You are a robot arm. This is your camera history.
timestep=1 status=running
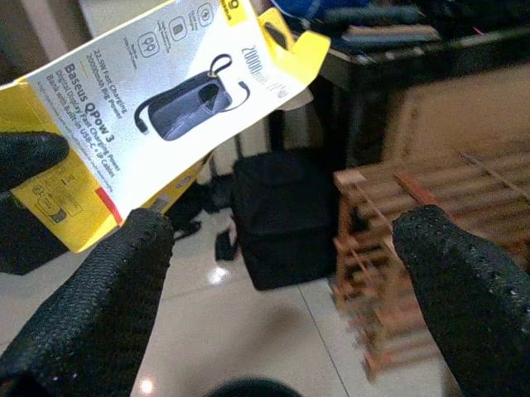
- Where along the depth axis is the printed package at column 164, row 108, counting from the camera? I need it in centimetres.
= 19.7
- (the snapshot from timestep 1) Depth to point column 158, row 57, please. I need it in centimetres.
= 18.5
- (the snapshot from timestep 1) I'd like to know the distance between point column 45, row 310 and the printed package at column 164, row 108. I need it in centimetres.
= 15.7
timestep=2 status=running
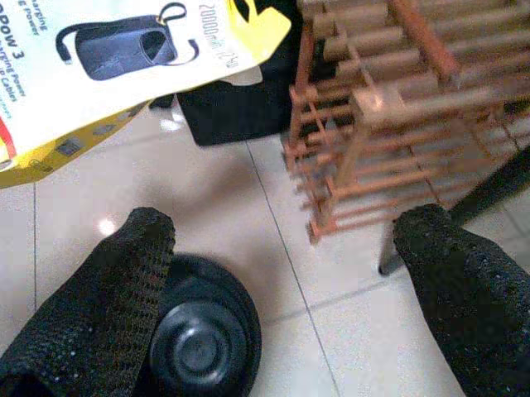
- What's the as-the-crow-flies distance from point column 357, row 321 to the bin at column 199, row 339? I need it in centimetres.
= 31.3
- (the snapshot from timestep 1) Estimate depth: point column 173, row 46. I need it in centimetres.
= 18.8
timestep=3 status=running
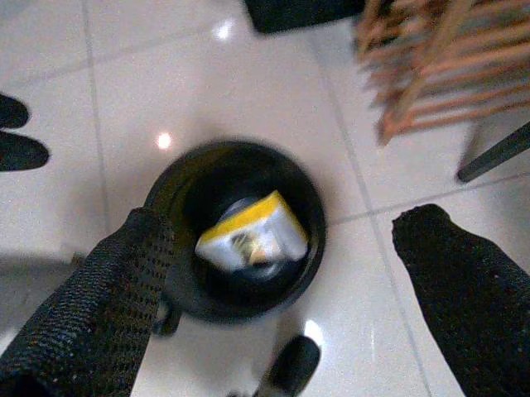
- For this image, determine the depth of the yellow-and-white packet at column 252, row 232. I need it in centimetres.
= 54.0
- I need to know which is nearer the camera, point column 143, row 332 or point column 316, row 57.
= point column 143, row 332
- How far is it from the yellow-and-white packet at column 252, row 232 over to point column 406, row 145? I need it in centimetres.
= 35.2
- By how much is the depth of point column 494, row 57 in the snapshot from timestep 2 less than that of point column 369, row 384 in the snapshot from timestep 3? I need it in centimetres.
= 19.3
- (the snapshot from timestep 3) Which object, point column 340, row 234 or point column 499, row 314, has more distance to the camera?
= point column 340, row 234
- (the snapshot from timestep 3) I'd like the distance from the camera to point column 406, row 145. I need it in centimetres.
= 65.1
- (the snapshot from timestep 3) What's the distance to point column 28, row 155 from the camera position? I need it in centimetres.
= 20.4
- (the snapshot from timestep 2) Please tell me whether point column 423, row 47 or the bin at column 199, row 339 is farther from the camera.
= bin at column 199, row 339
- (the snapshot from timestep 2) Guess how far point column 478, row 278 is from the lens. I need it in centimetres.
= 6.6
